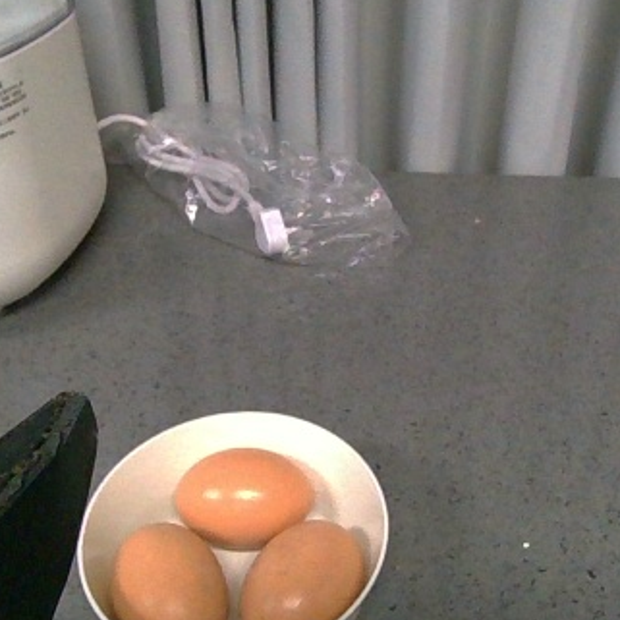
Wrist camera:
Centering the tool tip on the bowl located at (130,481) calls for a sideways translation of 9.3 cm left.
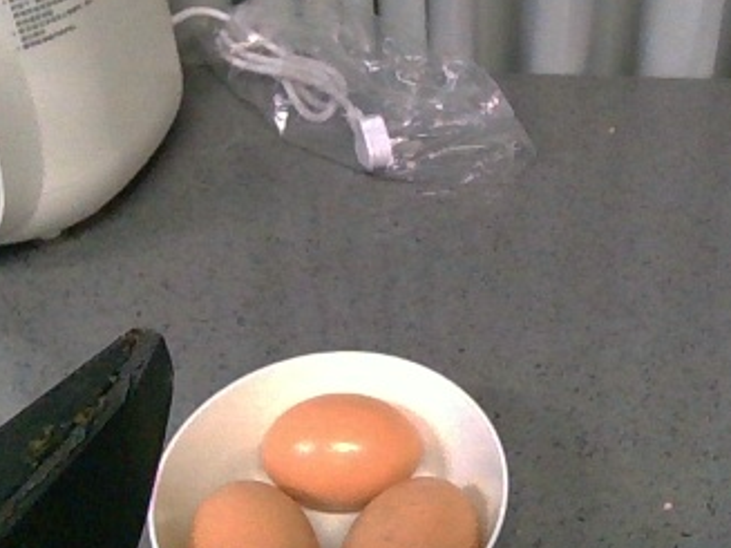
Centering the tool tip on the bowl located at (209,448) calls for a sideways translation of 9.3 cm left.
